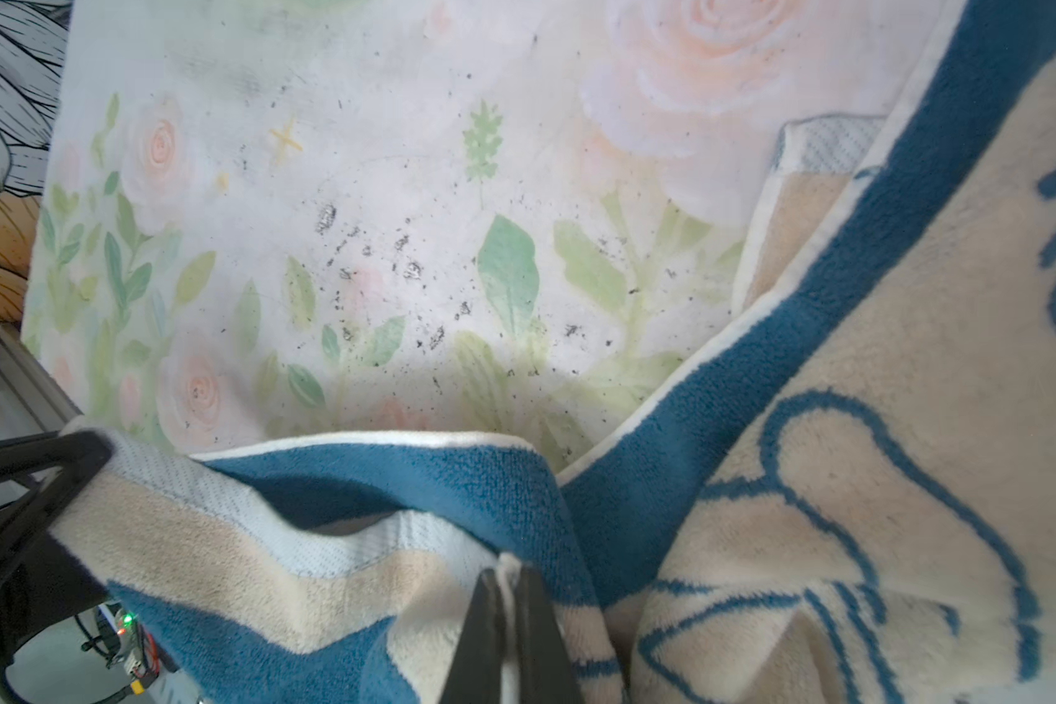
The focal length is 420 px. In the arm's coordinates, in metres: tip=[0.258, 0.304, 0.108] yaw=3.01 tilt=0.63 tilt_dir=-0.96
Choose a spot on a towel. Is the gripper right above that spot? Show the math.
Towel: at (834, 524)
Spot straight below the gripper: (599, 479)
Offset right in the image ≈ 0.073 m
Offset up in the image ≈ 0.006 m, after correcting for the viewing angle (in raw pixels, the point is below the landing spot)
Image right, in the arm's axes = (cos(yaw), sin(yaw)) = (cos(3.01), sin(3.01)) = (-0.991, 0.131)
Image up, in the arm's axes = (-sin(yaw), cos(yaw)) = (-0.131, -0.991)
Move = offset right × image right + offset up × image up = 0.073 × (-0.991, 0.131) + 0.006 × (-0.131, -0.991) = (-0.073, 0.004) m
New position = tip + move = (0.258, 0.304) + (-0.073, 0.004) = (0.185, 0.308) m
Length of the move = √((-0.073)² + 0.004²) = 0.073 m
Lined up (within 0.02 m)? 0.073 ≥ 0.02, so no
